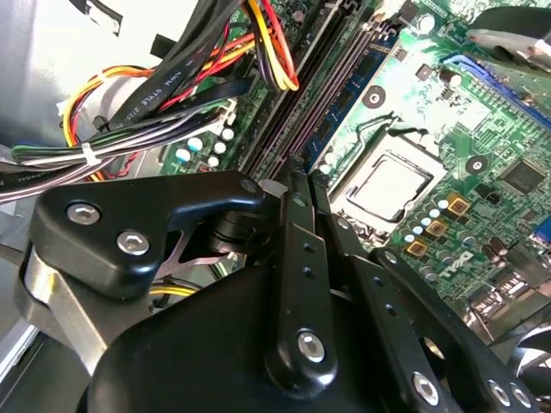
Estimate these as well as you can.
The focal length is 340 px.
In terms of depth, which comes first from the camera: the surface at column 402, row 83 or the surface at column 77, row 370?

The surface at column 402, row 83.

Can you see whether the surface at column 524, row 187 or the surface at column 518, row 78 is farther from the camera?

The surface at column 524, row 187.

The surface at column 217, row 53 is how far from the surface at column 77, row 370, in cm?

21.4 cm.

